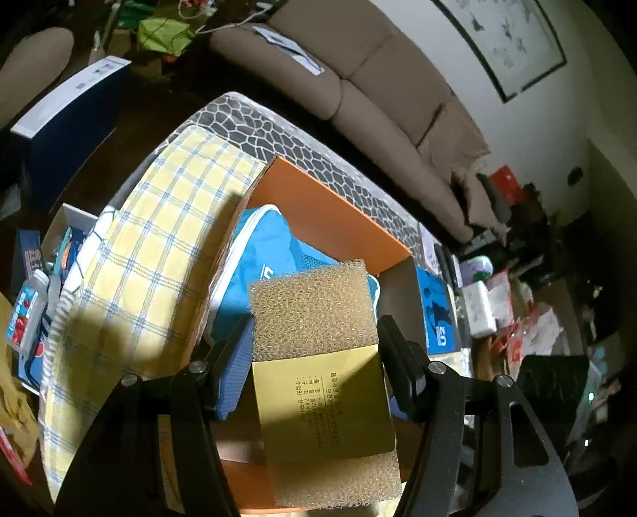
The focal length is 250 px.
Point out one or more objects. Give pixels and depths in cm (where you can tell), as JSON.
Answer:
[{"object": "blue mesh pouch", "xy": [259, 271]}, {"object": "sofa", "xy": [377, 98], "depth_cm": 120.5}, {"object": "yellow checked cloth", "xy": [159, 247], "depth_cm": 19.9}, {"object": "sponge", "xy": [319, 357], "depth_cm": 9.5}, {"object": "orange box", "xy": [339, 214], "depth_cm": 28.4}]

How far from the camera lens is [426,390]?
2.62 inches

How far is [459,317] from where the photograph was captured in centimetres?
61.6

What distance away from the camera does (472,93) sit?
124.5cm

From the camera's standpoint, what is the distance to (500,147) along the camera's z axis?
1584mm

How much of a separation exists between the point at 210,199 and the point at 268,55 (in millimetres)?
751

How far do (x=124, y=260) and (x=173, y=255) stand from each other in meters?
0.051

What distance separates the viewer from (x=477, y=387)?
0.205ft

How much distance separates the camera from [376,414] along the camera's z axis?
0.081 meters

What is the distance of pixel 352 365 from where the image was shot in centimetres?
9.2

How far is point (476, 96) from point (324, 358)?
6.871ft

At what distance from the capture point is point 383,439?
7.5 centimetres

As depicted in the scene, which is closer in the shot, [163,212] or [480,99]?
[163,212]

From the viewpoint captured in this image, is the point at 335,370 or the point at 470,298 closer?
the point at 335,370

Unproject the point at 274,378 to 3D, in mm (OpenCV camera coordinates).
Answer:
(-17, 51, 93)

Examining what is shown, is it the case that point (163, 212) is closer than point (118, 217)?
No

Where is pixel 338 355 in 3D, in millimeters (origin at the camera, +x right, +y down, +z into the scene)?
(9, 41, 95)

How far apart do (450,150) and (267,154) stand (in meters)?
1.528
